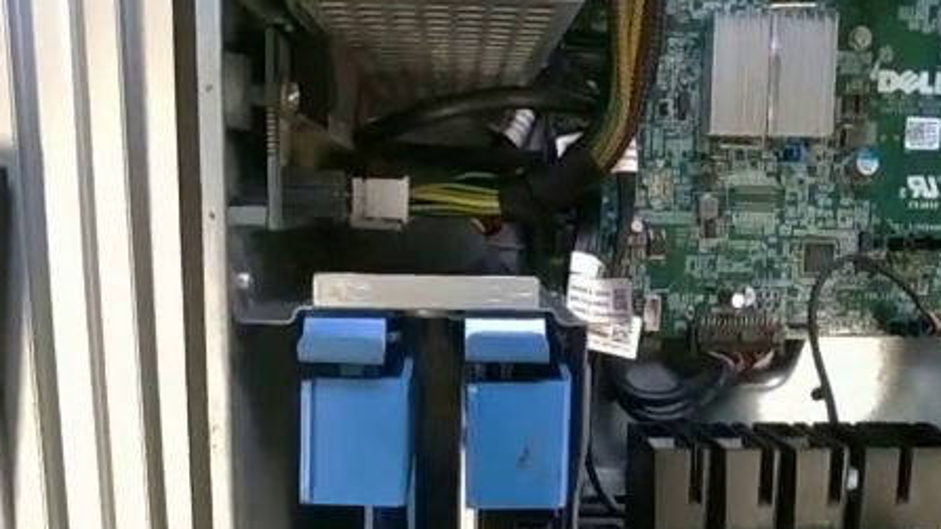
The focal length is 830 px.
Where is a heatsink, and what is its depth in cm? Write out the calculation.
Location: (769, 70)
Edges: (706, 73), (836, 73)
Size in pixels = 836 - 706 = 130 px
Real size: about 4.6 cm
Depth = focal length * real size / size in pixels = 830 * 4.6 / 130 = 29.4 cm
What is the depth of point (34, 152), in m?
0.308
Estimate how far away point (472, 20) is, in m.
0.168
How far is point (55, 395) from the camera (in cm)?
32.0
